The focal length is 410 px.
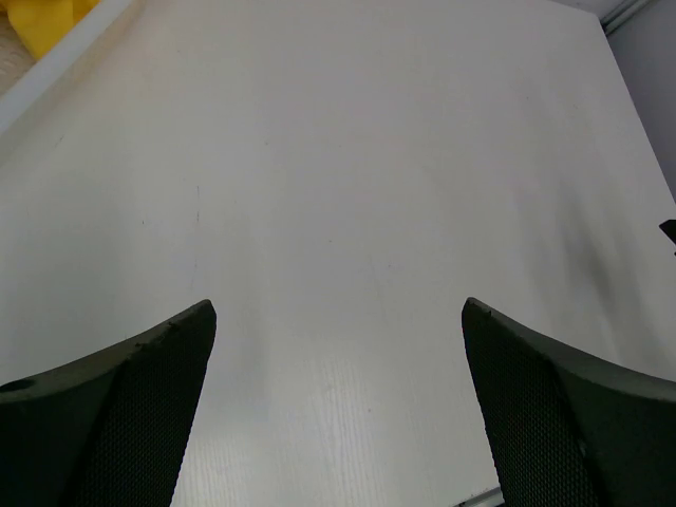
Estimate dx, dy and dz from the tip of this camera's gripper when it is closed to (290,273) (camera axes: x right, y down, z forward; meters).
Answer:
(-0.045, -0.003, 0.232)

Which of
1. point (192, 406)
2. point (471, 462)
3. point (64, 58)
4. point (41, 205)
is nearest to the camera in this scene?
point (192, 406)

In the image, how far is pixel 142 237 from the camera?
1.106ft

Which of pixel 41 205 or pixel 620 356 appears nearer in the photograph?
pixel 41 205

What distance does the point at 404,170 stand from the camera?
1.546 feet

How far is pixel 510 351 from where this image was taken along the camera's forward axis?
10.5 centimetres

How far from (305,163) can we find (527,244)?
0.300 meters

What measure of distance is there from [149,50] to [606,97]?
72.5cm

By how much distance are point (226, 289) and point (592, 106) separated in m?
0.673

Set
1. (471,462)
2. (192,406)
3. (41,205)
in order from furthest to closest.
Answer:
(471,462)
(41,205)
(192,406)

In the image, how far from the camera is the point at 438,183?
19.19 inches

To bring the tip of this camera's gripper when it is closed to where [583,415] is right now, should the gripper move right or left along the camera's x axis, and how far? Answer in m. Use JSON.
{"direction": "right", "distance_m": 0.046}

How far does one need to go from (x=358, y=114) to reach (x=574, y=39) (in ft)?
1.703

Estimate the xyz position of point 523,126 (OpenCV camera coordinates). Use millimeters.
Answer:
(260, -187, 586)

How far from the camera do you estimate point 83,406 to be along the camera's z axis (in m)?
0.073

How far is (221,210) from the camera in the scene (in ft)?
1.217

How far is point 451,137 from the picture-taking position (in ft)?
1.699

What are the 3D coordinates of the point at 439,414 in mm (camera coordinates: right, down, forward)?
(97, 155, 404)

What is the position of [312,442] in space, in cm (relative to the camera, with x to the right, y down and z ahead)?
(-2.5, 15.6, 34.7)

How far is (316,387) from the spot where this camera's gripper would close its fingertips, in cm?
23.4

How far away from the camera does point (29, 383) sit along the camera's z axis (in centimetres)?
7.6

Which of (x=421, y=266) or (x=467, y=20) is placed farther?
(x=467, y=20)

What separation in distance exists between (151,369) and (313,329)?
28.0 cm

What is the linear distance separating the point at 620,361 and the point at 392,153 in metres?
0.401

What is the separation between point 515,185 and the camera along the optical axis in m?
0.543

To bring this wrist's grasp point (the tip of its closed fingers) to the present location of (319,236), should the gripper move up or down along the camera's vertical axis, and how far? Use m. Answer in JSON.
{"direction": "up", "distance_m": 0.038}

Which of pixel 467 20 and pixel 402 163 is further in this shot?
pixel 467 20
